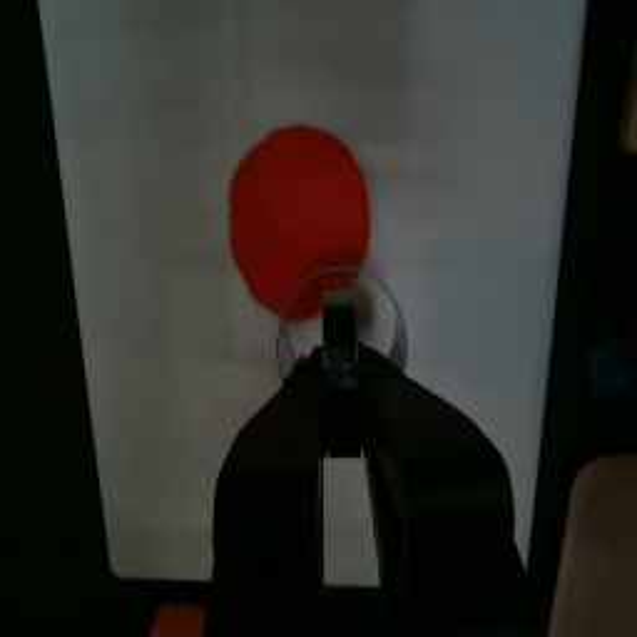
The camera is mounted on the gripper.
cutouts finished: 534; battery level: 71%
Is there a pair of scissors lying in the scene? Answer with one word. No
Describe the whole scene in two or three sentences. A dark gripper reaches in from the bottom, holding a thin, clear or shiny ring. Beneath it is a pale board with a flattened red, dough-like oval on it. The lighting is dim and the surroundings are mostly black, with a few partly visible objects near the edges.
How far away from the viewer does the surface at [399, 38] sit, in cm? ~20.9 centimeters.
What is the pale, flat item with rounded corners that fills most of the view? It is a white board, like a cutting board.
So how far away from us is the white board @ [150, 374] in this picture, in cm? ~24.5 centimeters.
Determine whether the surface at [416, 439] or the surface at [337, 192] is closer to the camera. The surface at [416, 439].
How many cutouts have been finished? 534 cutouts
